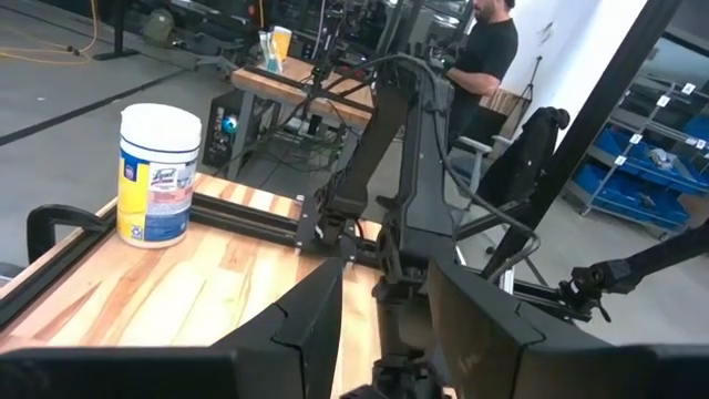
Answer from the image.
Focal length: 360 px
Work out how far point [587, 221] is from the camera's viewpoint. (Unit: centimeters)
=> approx. 427 cm
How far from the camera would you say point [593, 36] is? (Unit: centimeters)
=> approx. 393 cm
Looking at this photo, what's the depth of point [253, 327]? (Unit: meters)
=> approx. 0.06 m
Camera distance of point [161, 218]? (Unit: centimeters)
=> approx. 56 cm
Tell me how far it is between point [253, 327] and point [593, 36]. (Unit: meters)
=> approx. 5.04 m
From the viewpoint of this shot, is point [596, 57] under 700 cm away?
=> yes
